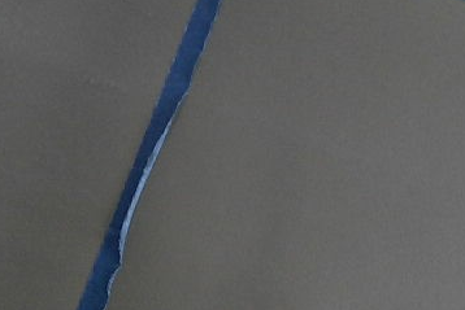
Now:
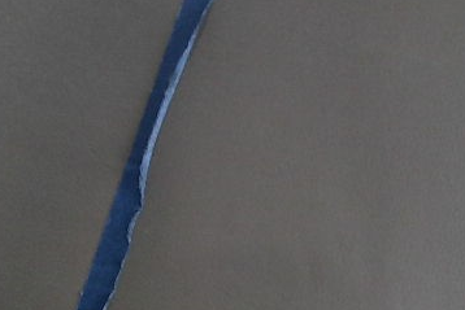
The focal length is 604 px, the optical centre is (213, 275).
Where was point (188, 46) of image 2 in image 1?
[165, 130]
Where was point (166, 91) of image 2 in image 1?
[145, 168]
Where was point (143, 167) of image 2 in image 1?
[123, 232]
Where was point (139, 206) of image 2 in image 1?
[118, 265]
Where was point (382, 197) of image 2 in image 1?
[318, 267]
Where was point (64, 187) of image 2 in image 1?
[54, 245]
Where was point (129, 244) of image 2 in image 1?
[108, 296]
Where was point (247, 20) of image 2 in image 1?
[214, 112]
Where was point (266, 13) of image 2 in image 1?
[230, 107]
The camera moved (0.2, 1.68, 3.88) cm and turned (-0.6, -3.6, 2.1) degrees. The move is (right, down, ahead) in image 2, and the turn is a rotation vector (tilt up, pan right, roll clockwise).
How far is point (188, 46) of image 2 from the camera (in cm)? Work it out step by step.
Match in image 1: (165, 130)
Lens distortion: small
With the camera's turn undone = (165, 130) rotated by (0.6, 3.6, -2.1) degrees = (198, 125)
Parallax in y = 125 - 46 = 79 px
Pixels from centre = 125 - 275 = -150 px
Depth = (focal length * move down - pixels from centre * move ahead) / parallax = (604 * 1.68 - (-150) * 3.88) / 79 = (1014.72 - (-582)) / 79 = 1596.72 / 79 = 20.2 cm
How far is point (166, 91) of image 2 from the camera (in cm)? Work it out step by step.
Match in image 1: (145, 168)
Lens distortion: small
With the camera's turn undone = (145, 168) rotated by (0.6, 3.6, -2.1) degrees = (179, 164)
Parallax in y = 164 - 91 = 73 px
Pixels from centre = 164 - 275 = -111 px
Depth = (focal length * move down - pixels from centre * move ahead) / parallax = (604 * 1.68 - (-111) * 3.88) / 73 = (1014.72 - (-430.68)) / 73 = 1445.4 / 73 = 19.8 cm
